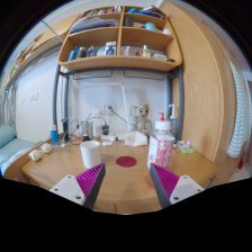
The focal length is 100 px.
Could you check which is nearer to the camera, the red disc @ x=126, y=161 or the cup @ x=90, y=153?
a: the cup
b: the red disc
a
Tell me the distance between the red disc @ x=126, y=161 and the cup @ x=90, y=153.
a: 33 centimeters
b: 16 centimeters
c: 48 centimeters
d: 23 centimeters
b
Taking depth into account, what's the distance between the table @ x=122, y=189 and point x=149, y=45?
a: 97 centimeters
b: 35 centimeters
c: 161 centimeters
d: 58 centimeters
a
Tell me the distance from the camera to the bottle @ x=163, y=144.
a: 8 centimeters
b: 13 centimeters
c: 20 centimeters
c
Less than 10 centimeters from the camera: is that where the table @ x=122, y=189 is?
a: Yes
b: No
b
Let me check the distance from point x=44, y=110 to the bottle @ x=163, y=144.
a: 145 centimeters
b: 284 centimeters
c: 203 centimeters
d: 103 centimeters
d
